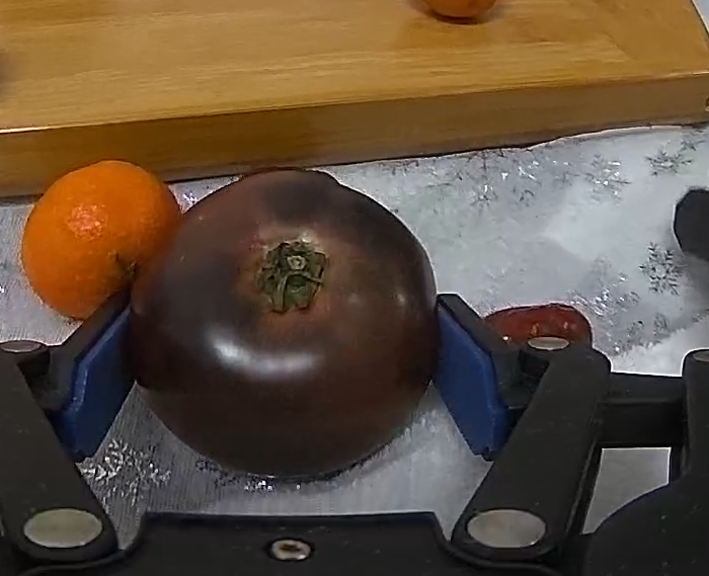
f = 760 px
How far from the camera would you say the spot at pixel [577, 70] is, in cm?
Roughly 22.6 centimeters from the viewpoint.
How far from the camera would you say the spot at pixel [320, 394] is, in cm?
Roughly 13.0 centimeters from the viewpoint.
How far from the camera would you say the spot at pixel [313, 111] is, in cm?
Roughly 20.2 centimeters from the viewpoint.
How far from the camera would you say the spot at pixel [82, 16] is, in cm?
Roughly 25.6 centimeters from the viewpoint.
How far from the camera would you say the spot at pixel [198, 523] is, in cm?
Roughly 6.7 centimeters from the viewpoint.
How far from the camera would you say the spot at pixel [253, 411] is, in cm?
Roughly 12.9 centimeters from the viewpoint.
